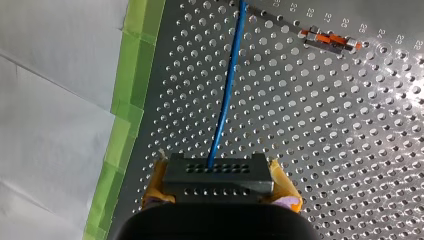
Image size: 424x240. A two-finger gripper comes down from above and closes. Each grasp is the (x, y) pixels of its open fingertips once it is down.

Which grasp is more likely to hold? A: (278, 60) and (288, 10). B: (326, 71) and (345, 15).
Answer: B

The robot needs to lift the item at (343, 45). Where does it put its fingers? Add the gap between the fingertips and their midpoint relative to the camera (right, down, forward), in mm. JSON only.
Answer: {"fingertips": [[326, 63], [341, 23]], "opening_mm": 45, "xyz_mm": [136, -96, 341]}

